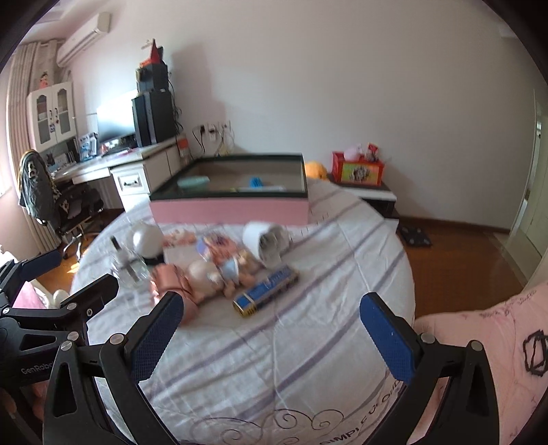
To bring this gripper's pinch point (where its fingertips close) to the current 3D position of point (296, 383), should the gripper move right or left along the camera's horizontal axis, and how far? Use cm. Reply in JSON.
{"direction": "right", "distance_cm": 2.0}

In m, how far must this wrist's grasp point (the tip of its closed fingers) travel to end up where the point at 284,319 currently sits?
0.084

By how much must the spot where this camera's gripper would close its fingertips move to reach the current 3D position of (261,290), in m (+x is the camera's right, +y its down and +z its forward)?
(-0.010, 0.022, 0.086)

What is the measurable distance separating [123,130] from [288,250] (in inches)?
68.35

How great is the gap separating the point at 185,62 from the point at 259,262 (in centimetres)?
164.4

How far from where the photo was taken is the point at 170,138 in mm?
1277

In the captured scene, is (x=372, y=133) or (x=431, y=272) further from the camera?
(x=372, y=133)

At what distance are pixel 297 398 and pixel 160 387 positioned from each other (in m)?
0.117

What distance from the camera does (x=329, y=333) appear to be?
0.179 meters

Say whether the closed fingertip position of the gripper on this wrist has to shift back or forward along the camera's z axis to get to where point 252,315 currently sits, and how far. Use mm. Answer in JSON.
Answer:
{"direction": "forward", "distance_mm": 74}

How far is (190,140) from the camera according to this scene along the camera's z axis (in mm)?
1408

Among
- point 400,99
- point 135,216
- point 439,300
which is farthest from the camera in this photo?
point 400,99

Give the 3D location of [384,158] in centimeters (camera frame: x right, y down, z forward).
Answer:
(86.5, -57.4, 135.2)

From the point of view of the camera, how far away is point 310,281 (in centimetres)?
23.7

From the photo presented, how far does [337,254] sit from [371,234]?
80mm

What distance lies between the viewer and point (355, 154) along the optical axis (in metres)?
1.222

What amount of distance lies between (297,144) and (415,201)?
1.126 m

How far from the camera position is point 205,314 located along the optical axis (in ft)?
0.667

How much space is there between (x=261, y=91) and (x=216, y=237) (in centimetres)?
134.4

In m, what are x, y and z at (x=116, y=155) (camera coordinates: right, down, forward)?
(-1.065, -0.546, 1.102)

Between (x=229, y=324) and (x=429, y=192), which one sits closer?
(x=229, y=324)

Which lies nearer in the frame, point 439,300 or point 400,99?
point 439,300

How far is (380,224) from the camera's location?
0.328 metres

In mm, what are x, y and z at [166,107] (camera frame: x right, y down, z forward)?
(-716, -880, 1141)

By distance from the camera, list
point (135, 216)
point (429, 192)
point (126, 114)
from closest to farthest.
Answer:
point (135, 216), point (126, 114), point (429, 192)

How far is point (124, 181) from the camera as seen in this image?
1.062 m

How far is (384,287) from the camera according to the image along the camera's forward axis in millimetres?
219
